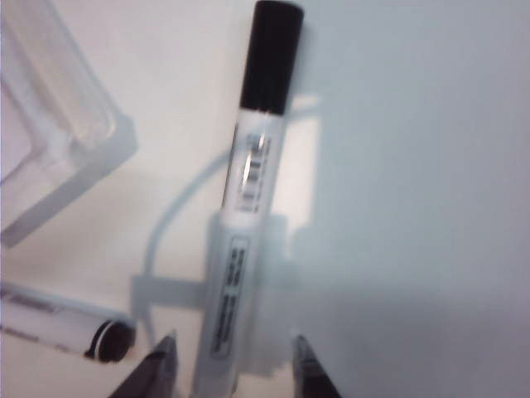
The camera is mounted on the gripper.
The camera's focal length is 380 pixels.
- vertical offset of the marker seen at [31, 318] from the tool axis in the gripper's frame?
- down 1.5 in
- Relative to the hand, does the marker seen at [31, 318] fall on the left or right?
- left
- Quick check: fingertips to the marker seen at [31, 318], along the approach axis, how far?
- 1.5 in
